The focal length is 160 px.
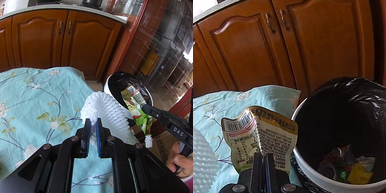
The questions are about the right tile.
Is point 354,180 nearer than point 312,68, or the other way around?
point 354,180

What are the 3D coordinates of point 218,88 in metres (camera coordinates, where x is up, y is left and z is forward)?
(0.065, 0.491, 1.010)

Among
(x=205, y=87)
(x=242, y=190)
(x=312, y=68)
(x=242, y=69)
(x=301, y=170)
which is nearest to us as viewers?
(x=242, y=190)

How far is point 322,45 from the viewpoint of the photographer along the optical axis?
73.2 cm

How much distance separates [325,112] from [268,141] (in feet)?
0.619

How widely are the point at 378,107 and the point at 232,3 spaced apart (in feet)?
2.455

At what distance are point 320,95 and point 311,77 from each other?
581 mm

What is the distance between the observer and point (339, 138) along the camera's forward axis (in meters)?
0.336

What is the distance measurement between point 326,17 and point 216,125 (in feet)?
2.095

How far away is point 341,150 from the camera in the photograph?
0.341 meters

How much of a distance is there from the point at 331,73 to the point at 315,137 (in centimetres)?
58.2

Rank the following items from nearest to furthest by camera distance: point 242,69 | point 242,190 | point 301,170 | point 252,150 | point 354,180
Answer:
point 242,190, point 252,150, point 301,170, point 354,180, point 242,69

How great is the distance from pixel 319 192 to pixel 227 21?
83.7 centimetres

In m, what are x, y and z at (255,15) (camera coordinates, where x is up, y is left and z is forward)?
(0.403, 0.147, 0.682)

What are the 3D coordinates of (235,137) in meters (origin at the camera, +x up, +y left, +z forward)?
(-0.037, 0.049, 0.135)

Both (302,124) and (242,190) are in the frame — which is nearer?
(242,190)

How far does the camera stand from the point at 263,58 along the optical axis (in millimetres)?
824

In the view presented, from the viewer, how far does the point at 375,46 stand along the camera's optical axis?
708mm

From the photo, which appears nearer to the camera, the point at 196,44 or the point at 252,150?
the point at 252,150

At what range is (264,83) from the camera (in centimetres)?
92.7

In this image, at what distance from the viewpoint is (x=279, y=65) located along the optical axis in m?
0.837

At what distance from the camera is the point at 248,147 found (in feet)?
0.418

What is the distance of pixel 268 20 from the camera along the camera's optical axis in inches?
27.00
